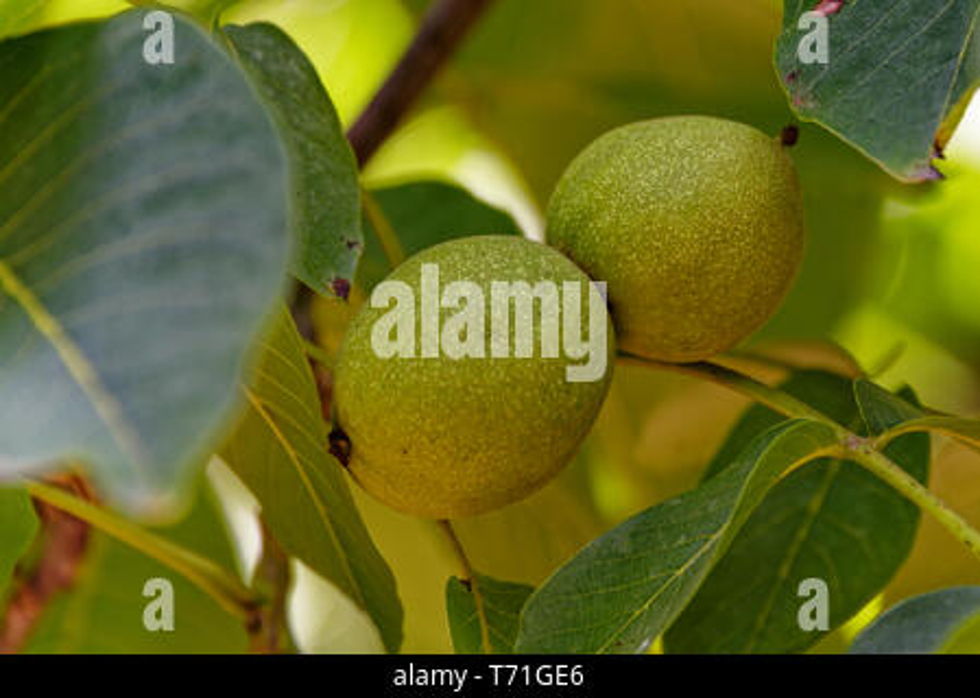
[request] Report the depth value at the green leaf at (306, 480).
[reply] 31.2 cm
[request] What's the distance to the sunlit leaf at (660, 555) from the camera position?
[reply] 28.7 cm
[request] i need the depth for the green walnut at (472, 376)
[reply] 29.2 cm
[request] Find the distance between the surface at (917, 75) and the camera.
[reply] 28.7 cm
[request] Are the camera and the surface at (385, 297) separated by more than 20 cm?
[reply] yes
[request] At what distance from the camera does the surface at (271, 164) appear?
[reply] 24.0 cm
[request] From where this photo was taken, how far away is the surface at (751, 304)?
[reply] 31.7 cm
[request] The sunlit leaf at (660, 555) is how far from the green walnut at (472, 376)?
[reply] 3.7 cm
